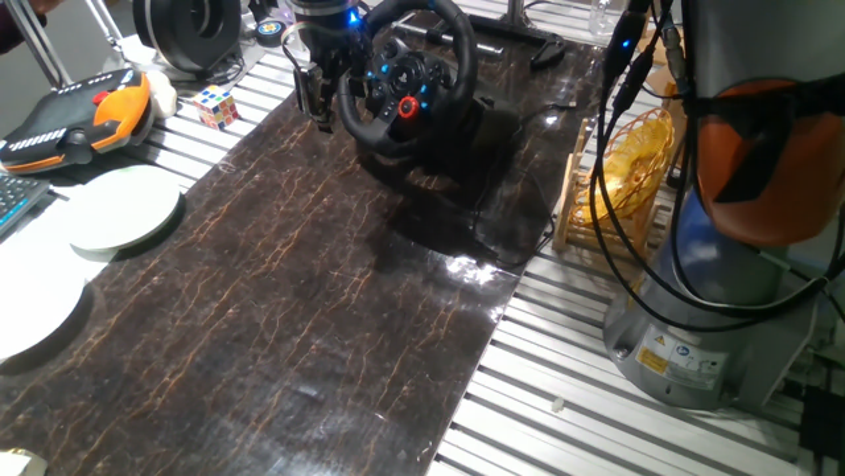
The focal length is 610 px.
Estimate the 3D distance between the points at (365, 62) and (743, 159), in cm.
50.7
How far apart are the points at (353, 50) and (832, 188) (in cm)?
54.1
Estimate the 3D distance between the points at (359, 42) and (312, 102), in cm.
13.1
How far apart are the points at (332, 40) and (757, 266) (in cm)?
50.5
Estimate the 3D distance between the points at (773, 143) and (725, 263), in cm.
12.1
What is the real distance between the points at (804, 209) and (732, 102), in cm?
10.0
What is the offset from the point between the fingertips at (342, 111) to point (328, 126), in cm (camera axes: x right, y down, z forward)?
-1.4, 2.7, -4.0
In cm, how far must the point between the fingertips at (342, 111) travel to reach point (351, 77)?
5.1
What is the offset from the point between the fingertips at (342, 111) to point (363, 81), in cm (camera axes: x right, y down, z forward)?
2.9, -4.3, 0.4
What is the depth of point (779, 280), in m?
0.522
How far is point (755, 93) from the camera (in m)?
0.456
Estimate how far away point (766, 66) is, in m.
0.447
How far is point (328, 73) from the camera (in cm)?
74.9
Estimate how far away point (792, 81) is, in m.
0.442
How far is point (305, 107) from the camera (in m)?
0.751
